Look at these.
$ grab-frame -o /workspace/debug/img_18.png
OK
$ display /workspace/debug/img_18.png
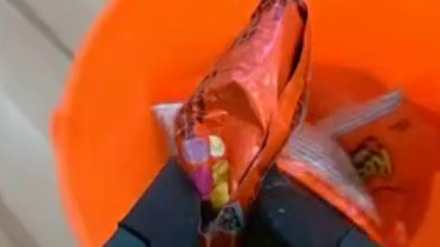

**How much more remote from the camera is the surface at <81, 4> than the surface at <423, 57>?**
Roughly 139 mm farther from the camera.

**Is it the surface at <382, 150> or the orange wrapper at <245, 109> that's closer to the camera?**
The orange wrapper at <245, 109> is nearer the lens.

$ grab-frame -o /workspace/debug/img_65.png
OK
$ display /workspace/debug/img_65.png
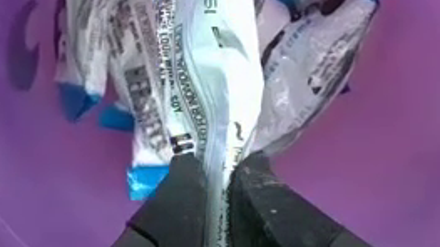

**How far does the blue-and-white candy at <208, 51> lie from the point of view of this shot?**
104 mm, roughly.

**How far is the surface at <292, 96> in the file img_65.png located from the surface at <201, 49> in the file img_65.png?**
It comes to 90 mm.

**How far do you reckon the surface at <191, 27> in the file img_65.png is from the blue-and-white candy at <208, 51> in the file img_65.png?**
Just about 6 mm.

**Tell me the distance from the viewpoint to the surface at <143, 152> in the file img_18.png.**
213 mm, roughly.

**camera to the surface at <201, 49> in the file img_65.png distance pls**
It's about 105 mm away.

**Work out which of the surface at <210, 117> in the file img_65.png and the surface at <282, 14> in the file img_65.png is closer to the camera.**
The surface at <210, 117> in the file img_65.png is nearer the lens.

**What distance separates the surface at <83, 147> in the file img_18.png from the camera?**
It's 188 mm away.

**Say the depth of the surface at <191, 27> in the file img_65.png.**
Its depth is about 106 mm.

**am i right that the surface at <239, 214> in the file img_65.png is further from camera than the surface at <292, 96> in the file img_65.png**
No

